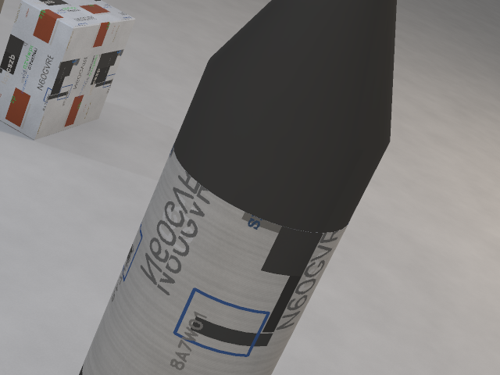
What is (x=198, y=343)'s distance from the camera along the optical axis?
352 millimetres

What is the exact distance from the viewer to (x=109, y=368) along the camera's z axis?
0.37m

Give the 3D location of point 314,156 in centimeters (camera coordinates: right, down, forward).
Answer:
(2.3, -1.1, 32.3)

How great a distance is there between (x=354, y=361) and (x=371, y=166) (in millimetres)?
267

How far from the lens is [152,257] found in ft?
1.16

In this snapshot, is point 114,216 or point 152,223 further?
point 114,216

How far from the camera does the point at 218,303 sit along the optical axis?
346 mm

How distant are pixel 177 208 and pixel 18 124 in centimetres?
36.6

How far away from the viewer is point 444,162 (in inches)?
42.14

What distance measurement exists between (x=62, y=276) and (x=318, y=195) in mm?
245

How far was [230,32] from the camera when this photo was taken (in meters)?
1.21

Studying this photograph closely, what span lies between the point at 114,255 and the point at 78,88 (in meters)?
0.18

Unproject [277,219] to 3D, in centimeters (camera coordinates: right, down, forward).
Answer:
(1.0, 1.2, 33.2)

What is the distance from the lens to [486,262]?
0.83m

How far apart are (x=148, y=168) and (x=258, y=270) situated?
0.39 m

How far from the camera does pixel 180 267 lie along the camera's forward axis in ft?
1.14

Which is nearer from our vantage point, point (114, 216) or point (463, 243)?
point (114, 216)

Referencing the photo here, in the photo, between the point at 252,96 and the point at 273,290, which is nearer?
the point at 252,96

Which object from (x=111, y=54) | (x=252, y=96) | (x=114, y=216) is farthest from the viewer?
(x=111, y=54)

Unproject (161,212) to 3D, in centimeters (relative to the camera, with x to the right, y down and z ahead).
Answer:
(-3.4, 0.9, 35.3)

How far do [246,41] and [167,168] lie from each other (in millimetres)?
60

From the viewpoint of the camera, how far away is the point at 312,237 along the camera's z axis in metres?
0.34

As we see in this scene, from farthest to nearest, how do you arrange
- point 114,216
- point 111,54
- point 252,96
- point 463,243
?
point 463,243, point 111,54, point 114,216, point 252,96
